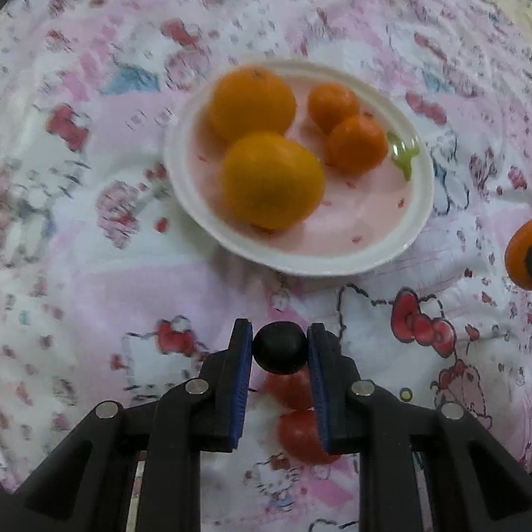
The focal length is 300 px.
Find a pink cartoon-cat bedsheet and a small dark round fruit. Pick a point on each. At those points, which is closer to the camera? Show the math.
Pink cartoon-cat bedsheet: pixel (72, 254), depth ~ 15.0 cm
Small dark round fruit: pixel (280, 348), depth ~ 10.9 cm
Depths: 10.9 < 15.0
Answer: small dark round fruit
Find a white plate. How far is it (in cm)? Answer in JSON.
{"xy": [372, 265], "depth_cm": 17.0}
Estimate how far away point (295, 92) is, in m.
0.232
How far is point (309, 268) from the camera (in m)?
0.164
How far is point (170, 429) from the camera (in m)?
0.059
